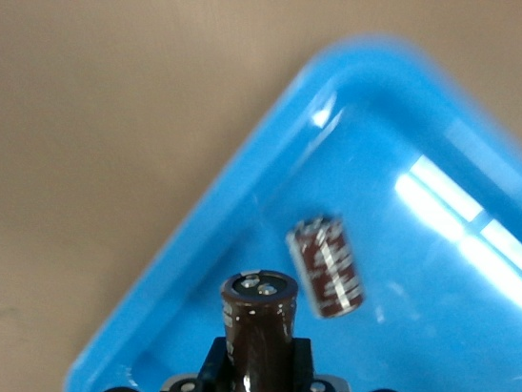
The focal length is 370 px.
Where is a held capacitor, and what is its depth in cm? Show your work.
Location: (260, 352)
Endpoints: (228, 354), (291, 354)
Size in pixels = 291 − 228 = 63 px
True size ≈ 2.4 cm
Depth = focal length × true size / size in pixels = 370 × 2.4 / 63 = 14.1 cm
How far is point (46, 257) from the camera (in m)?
0.218
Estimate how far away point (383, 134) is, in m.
0.188
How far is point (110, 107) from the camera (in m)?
0.196
